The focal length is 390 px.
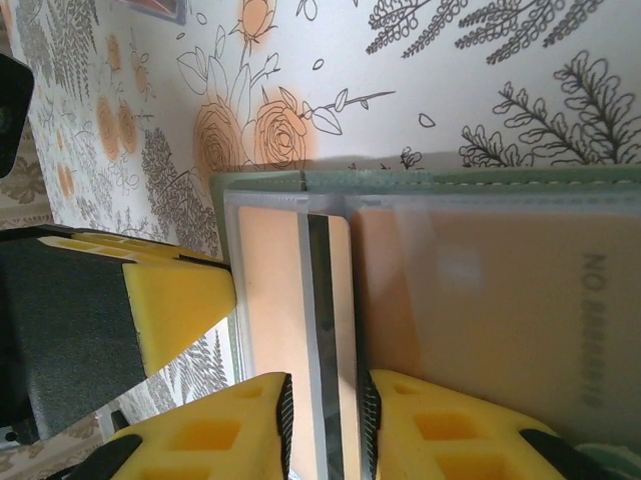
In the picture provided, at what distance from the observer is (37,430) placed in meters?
0.115

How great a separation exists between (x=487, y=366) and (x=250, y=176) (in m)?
0.093

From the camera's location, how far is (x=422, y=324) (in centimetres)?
7.9

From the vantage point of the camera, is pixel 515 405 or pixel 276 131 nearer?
pixel 515 405

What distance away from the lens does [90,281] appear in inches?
4.36

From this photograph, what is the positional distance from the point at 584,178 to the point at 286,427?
7.4 centimetres

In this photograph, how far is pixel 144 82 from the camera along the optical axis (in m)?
0.189

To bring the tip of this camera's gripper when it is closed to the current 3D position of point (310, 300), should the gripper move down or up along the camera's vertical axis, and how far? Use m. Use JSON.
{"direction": "up", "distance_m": 0.020}

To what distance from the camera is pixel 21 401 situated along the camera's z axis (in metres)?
0.113

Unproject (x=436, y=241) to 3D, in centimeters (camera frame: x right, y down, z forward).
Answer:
(2.1, 0.0, 7.3)

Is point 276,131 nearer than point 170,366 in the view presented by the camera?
Yes

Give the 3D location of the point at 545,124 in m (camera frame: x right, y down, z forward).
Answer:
(0.037, -0.019, 0.065)

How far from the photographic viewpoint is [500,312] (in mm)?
67

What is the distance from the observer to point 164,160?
0.191 m

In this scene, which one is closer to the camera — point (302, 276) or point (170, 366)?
point (302, 276)

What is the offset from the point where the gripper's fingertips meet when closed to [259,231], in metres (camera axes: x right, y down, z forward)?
(-0.021, -0.038, 0.026)

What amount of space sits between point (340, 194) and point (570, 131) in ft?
0.151

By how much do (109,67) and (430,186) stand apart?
0.222m

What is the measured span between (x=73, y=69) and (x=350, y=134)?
0.281 m

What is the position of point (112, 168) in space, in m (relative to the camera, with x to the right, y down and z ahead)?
(-0.142, -0.048, 0.262)

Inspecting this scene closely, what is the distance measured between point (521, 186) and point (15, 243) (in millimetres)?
125

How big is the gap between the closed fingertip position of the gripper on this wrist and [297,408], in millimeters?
29

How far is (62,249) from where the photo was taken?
0.111 m

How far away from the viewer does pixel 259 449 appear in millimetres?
58

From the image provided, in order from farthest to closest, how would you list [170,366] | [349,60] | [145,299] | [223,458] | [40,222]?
[40,222] > [170,366] > [145,299] > [349,60] > [223,458]

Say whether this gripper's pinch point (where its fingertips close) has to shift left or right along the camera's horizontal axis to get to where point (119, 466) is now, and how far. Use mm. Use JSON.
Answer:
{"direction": "left", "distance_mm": 30}

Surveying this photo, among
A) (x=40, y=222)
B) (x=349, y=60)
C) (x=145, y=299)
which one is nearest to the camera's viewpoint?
(x=349, y=60)
